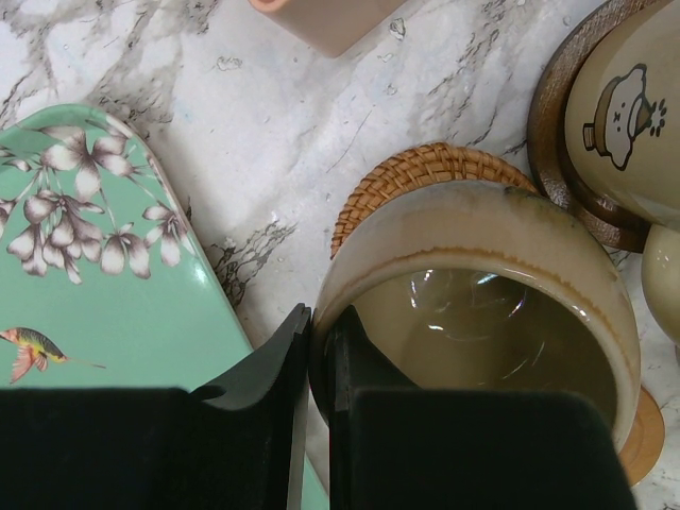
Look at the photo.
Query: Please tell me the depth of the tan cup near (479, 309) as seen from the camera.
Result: 17.2 centimetres.
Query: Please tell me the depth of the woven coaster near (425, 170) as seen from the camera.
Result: 18.9 centimetres.
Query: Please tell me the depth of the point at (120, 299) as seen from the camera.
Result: 23.9 centimetres.
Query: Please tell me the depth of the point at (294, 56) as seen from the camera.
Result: 18.8 centimetres.
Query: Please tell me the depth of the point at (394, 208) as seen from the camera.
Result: 13.0 centimetres.
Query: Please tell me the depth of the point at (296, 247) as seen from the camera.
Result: 21.7 centimetres.
